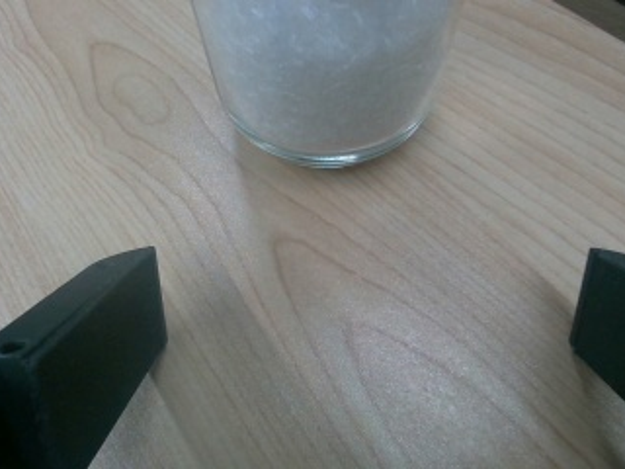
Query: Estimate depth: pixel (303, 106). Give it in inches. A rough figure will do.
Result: ~3 inches.
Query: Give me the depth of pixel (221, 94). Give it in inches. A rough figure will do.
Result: ~4 inches.
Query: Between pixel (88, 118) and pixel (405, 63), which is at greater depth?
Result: Pixel (88, 118).
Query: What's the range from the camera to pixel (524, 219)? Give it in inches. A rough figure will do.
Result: ~4 inches.
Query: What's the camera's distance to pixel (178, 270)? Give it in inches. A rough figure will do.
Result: ~4 inches.
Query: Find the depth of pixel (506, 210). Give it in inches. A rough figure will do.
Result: ~4 inches.
